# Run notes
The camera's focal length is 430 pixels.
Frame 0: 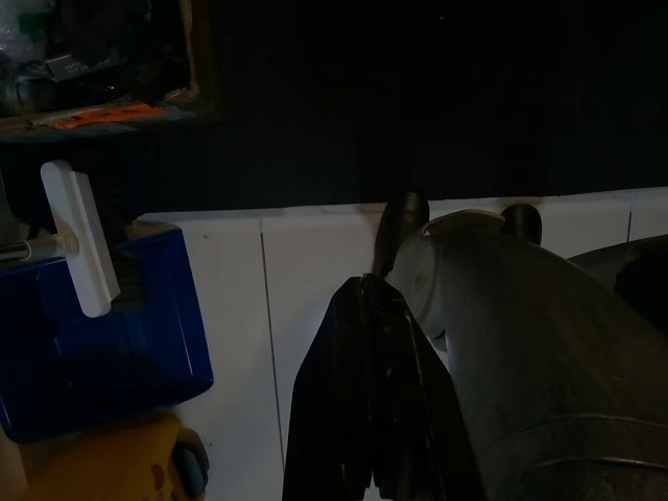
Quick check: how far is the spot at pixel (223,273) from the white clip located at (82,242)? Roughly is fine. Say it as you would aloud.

Two hundred two millimetres

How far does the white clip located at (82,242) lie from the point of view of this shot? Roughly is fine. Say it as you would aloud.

Five hundred seventy-three millimetres

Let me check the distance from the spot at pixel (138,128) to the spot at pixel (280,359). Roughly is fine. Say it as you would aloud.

Four hundred fifteen millimetres

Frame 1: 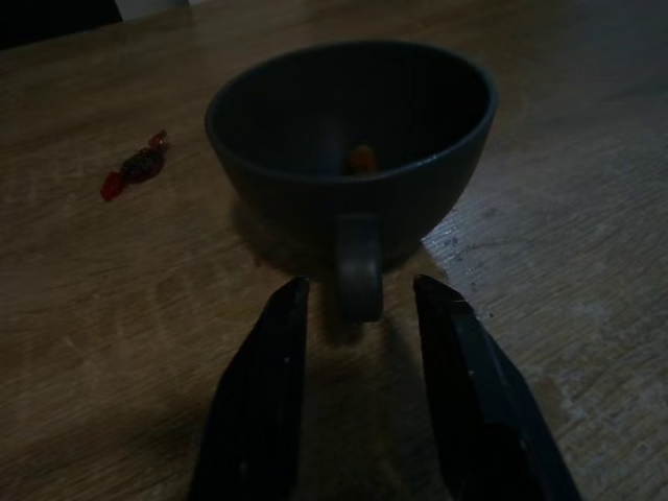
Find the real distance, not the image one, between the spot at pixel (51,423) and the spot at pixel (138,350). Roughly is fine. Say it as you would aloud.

Thirty-three millimetres

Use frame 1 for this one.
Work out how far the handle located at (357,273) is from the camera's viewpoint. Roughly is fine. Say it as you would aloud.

One hundred six millimetres

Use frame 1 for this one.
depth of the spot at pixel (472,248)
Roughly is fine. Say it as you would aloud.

One hundred seventy-seven millimetres

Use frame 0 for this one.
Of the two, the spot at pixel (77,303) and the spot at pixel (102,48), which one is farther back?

The spot at pixel (77,303)

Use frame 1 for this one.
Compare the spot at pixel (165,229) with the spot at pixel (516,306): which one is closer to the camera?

The spot at pixel (516,306)

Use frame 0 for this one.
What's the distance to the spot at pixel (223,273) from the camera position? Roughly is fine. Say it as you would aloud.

Six hundred eighty millimetres

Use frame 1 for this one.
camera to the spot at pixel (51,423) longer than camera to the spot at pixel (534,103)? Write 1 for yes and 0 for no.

0

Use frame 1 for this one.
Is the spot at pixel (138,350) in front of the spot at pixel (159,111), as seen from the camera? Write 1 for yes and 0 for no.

1

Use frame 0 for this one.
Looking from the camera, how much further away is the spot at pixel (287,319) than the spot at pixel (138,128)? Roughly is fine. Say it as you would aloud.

One hundred seven millimetres

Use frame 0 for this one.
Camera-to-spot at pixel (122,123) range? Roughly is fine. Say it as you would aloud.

Five hundred thirty-three millimetres

